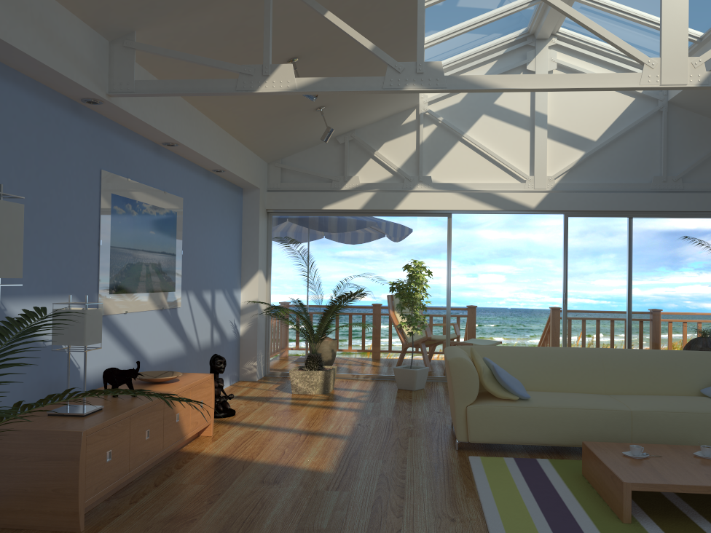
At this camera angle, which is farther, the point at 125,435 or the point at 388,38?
the point at 388,38

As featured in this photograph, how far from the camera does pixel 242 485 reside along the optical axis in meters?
3.63

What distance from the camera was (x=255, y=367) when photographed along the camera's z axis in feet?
24.2

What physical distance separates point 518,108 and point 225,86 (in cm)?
468

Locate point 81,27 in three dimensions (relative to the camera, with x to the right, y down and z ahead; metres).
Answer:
(-1.49, -1.30, 3.52)

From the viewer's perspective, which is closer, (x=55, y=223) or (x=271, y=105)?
(x=55, y=223)

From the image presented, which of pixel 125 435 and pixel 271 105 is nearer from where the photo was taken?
pixel 125 435

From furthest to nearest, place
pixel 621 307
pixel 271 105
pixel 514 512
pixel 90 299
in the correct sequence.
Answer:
pixel 621 307 > pixel 271 105 > pixel 90 299 > pixel 514 512

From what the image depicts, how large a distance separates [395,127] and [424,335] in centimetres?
249

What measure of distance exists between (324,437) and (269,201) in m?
3.65

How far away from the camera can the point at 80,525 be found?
292cm

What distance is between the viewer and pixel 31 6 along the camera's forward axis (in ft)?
10.1

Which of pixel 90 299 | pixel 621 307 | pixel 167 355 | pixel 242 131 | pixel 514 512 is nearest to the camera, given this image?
pixel 514 512

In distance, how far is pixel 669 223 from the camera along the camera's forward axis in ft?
23.9

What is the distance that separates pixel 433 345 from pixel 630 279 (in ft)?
7.72

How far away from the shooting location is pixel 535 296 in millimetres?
13815

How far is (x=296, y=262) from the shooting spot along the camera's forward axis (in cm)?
777

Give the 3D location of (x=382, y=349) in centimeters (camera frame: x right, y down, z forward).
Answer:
(32, 99, 764)

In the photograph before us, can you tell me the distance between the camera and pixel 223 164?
6.04 metres

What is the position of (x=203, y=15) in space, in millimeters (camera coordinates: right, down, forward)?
(-920, -1519, 3926)

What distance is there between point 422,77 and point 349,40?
1.65m

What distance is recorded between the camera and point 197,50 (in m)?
4.33

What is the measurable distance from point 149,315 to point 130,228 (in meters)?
0.74
